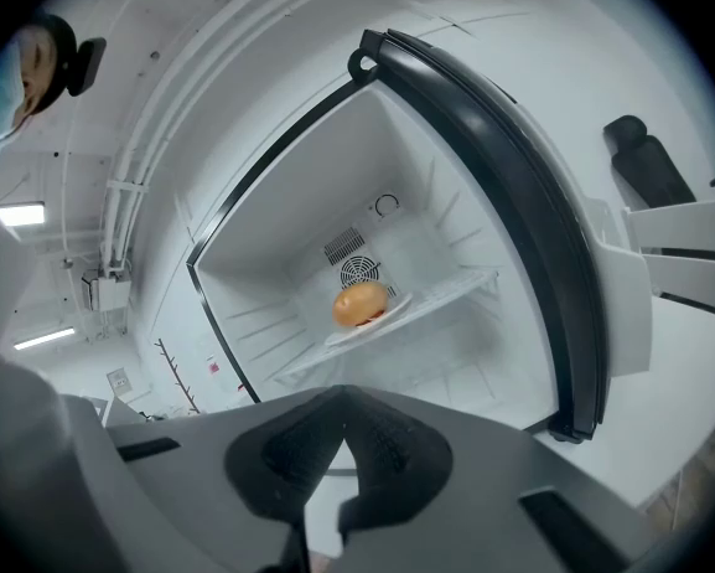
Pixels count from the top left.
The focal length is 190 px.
Question: Of the spot at (x=307, y=133) and the spot at (x=190, y=211), which one is farther from the camera?
Options: the spot at (x=307, y=133) | the spot at (x=190, y=211)
Answer: the spot at (x=190, y=211)

Question: Of the spot at (x=466, y=323) and the spot at (x=192, y=197), which one is farther from the camera?
Options: the spot at (x=466, y=323) | the spot at (x=192, y=197)
Answer: the spot at (x=192, y=197)

Question: Of the spot at (x=293, y=129) and the spot at (x=492, y=175), which one is farther from the camera?
Options: the spot at (x=293, y=129) | the spot at (x=492, y=175)
Answer: the spot at (x=293, y=129)

Question: What's the z-distance of the spot at (x=419, y=246) from the camera?
Options: 74.4 cm | 347.7 cm | 160.9 cm | 34.4 cm
Answer: 34.4 cm

